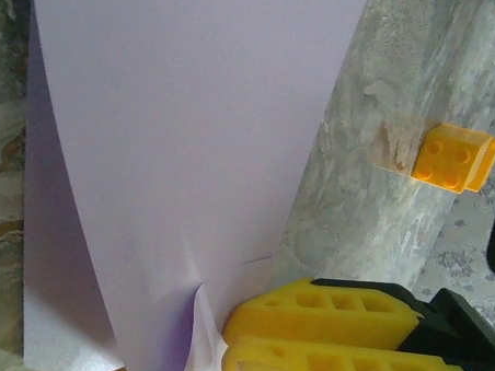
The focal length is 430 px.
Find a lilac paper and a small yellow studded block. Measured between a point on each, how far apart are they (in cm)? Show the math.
Lilac paper: at (194, 70), depth ≈ 8.8 cm
Small yellow studded block: at (457, 158), depth ≈ 26.3 cm
Difference in the image plane ≈ 16.5 cm
Depth difference = 26.3 − 8.8 = 17.5 cm
Straight-line distance = √(difference in the image plane² + depth difference²) = √(16.5² + 17.5²) = 24.1 cm
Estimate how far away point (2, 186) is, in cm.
6.5
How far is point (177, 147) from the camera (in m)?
0.094
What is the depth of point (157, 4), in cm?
7.5
